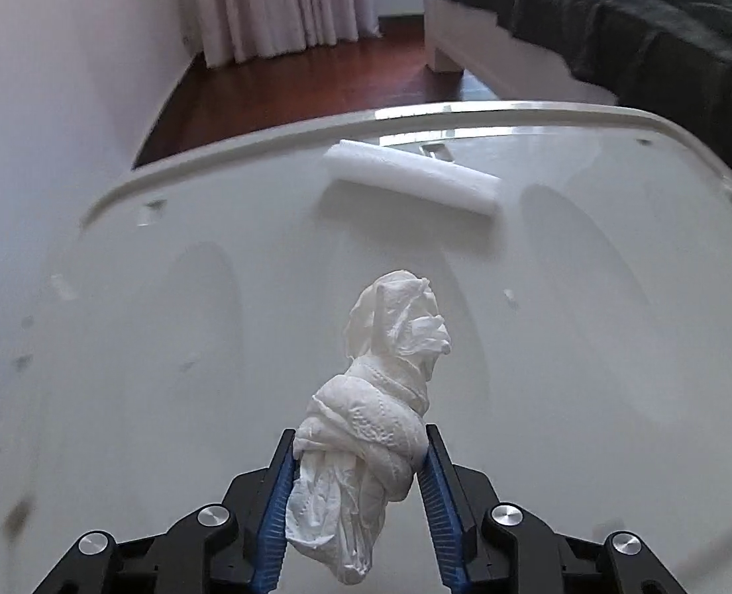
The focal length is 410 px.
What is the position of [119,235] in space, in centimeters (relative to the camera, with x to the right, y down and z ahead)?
(-18.6, -5.1, 26.7)

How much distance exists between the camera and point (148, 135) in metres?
1.036

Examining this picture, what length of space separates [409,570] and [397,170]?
0.717 ft

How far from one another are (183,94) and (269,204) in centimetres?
140.7

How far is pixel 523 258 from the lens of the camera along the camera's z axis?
0.221 m

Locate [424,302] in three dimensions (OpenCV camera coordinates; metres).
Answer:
(0.017, 0.001, 0.116)

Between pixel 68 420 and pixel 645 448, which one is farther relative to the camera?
pixel 68 420

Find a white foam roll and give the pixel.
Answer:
(413,185)

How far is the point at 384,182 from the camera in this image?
25.1cm

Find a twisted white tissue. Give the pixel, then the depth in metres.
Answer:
[393, 337], 0.109 metres

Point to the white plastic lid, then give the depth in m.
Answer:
(625, 377), 0.168 m

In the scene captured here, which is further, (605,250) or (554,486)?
(605,250)

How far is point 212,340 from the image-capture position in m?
0.200

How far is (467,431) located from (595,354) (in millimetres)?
79

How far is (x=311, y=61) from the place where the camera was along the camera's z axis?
4.985ft

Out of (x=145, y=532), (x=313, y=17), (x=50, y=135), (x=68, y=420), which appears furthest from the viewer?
(x=313, y=17)

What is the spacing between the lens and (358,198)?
0.855 feet

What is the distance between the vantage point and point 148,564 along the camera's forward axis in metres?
0.059

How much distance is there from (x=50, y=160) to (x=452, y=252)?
75.1cm

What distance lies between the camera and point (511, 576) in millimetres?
57
